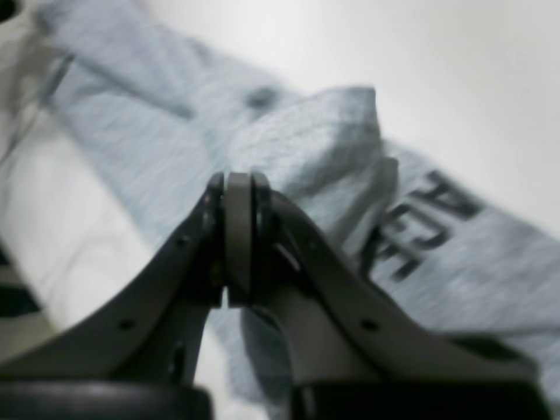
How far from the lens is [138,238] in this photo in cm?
26.5

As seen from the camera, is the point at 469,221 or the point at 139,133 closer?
the point at 469,221

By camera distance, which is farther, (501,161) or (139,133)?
(139,133)

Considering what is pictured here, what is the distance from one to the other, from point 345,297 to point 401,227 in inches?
6.02

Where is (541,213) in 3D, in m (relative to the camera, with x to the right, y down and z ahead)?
(0.142, 0.002, 0.191)

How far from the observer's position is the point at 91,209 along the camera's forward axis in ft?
0.94

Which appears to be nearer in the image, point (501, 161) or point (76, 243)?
point (501, 161)

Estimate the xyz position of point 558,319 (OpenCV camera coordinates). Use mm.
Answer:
(138, 55, 175)

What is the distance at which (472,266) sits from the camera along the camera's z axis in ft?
0.64

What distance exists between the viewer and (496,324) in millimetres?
182

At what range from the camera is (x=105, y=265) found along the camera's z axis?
269mm

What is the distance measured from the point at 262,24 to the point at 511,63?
183 mm

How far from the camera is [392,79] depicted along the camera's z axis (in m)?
0.23

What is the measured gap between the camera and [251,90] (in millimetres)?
261

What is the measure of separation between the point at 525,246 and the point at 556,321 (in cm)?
3.9

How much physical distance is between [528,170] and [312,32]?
176 mm

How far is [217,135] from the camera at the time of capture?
0.26m
